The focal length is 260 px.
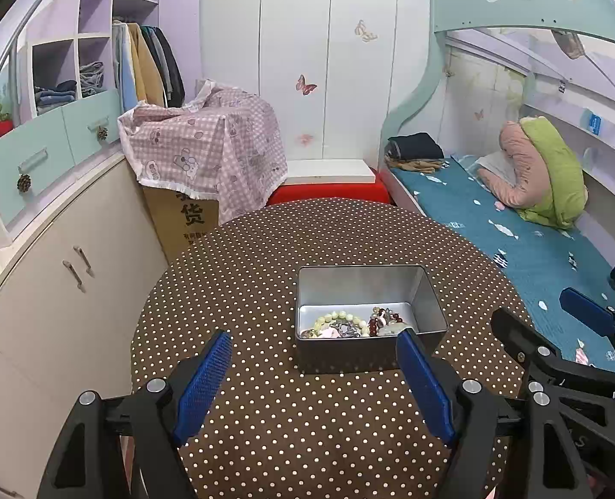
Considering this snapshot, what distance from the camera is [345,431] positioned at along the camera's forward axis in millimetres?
206

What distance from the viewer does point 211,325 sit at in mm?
308

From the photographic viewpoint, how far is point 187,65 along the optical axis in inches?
46.22

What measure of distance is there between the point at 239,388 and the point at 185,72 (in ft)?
5.452

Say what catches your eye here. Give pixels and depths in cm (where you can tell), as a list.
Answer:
- red stool (328, 193)
- round brown polka-dot table (272, 260): 40.5 cm
- pale green bead bracelet (342, 316)
- cream cabinet (57, 285)
- pink checked cloth (208, 144): 85.4 cm
- open metal tin (431, 303): 25.8 cm

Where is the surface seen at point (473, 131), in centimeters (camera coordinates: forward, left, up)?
(152.3, -119.5, 88.4)

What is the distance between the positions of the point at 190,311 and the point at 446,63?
192.6 centimetres

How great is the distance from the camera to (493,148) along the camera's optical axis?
1567 millimetres

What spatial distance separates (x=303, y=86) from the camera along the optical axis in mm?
1406

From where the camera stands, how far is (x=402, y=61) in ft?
4.208

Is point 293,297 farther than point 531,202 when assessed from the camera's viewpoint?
No

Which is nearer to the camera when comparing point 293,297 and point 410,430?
point 410,430

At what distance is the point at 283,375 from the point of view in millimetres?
257

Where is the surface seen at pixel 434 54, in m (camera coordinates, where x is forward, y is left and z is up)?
(1.200, -0.785, 1.259)

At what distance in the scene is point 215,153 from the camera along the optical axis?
876mm

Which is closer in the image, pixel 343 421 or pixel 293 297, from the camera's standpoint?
pixel 343 421

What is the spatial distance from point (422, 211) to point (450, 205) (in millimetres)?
165

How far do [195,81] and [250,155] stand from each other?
0.747 meters
